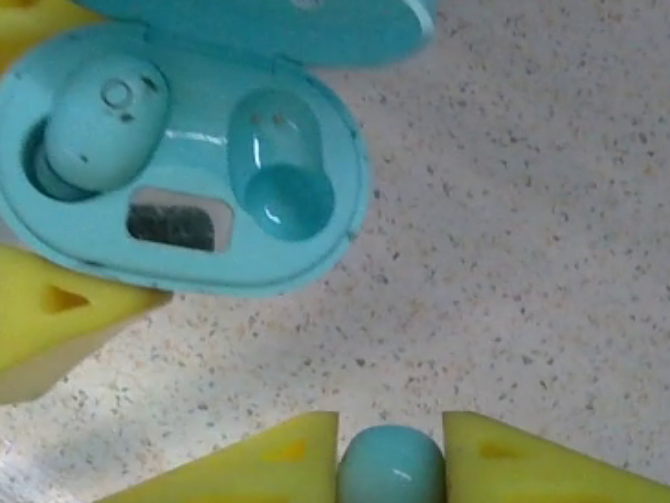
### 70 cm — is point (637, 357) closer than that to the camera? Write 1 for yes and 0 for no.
1

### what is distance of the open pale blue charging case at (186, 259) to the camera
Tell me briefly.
Its depth is about 11.1 cm.

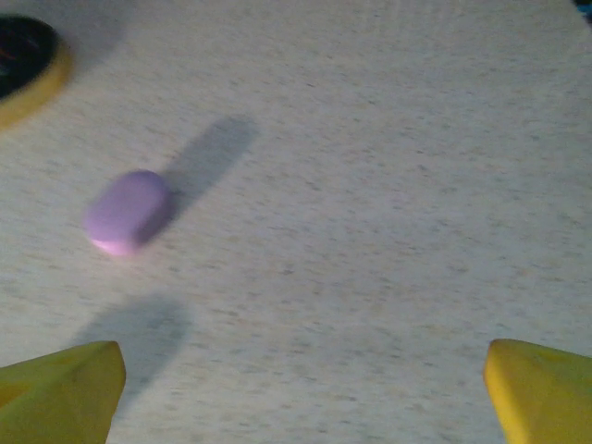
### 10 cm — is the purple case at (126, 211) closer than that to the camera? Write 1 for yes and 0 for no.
0

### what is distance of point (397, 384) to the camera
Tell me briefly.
Its depth is about 19.7 cm.

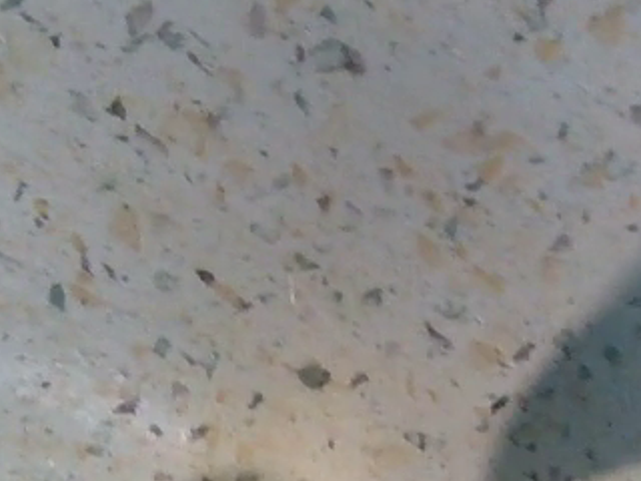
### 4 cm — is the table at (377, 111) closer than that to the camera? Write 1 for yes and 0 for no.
0

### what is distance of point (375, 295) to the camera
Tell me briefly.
Its depth is about 9.1 cm.

